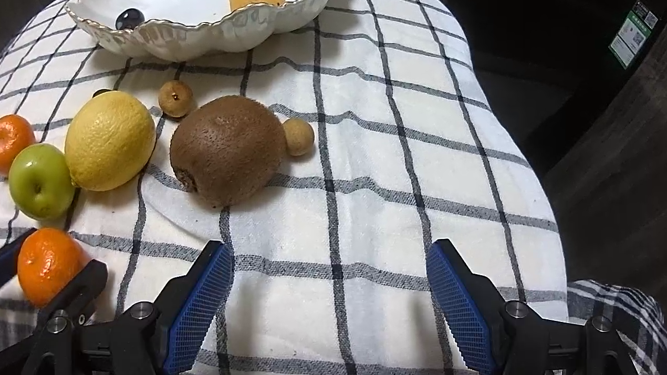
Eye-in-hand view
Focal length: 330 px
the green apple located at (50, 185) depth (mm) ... 133
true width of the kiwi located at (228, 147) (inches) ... 2.4
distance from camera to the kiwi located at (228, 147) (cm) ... 14.8
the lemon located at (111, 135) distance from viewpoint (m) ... 0.144
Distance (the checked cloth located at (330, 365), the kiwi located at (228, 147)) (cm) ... 11.5
